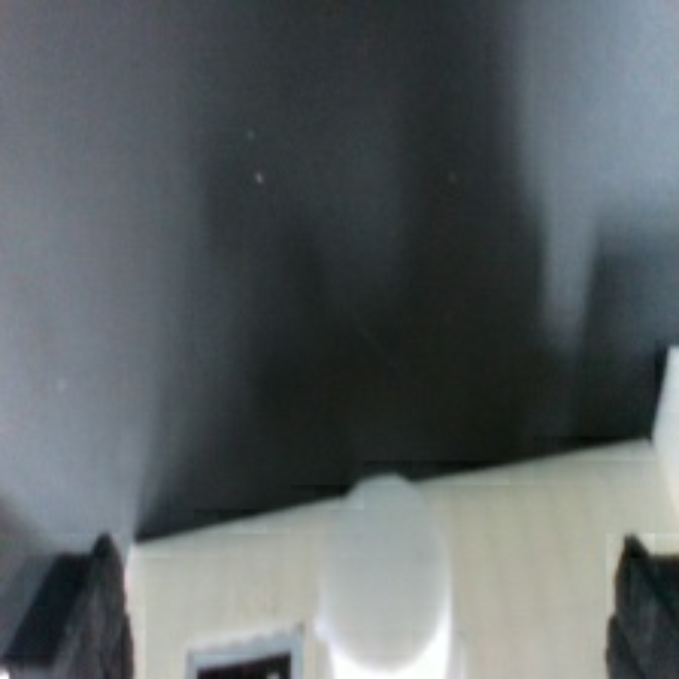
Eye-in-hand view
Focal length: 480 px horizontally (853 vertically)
Of the point at (x=541, y=444) and the point at (x=374, y=210), which one is farther from the camera? Use a full sentence.
Answer:
For the point at (x=374, y=210) versus the point at (x=541, y=444), the deeper object is the point at (x=541, y=444).
Is it the point at (x=131, y=253) or the point at (x=225, y=495) that's closer to the camera? Use a full sentence.
Answer:
The nearer to the camera, of the point at (x=131, y=253) and the point at (x=225, y=495), is the point at (x=131, y=253).
What's the range from the camera to the point at (x=468, y=544)? Round it. Use a full sentence.
Answer:
The point at (x=468, y=544) appears at a camera distance of 10 cm.
please estimate depth for the point at (x=559, y=383)
Round it. Use a full sentence.
Answer:
The distance from the camera to the point at (x=559, y=383) is 10 cm.
What is the Euclidean distance between the point at (x=559, y=383) and the point at (x=541, y=444)? Round it. Use a full sentence.
Answer:
The point at (x=541, y=444) lies at a distance from the point at (x=559, y=383) of about 1 cm.
If I drew a straight line from the point at (x=131, y=253) to the point at (x=374, y=210), how long would it be? Round it. Use a full sentence.
Answer:
The direct distance between the point at (x=131, y=253) and the point at (x=374, y=210) works out to 4 cm.
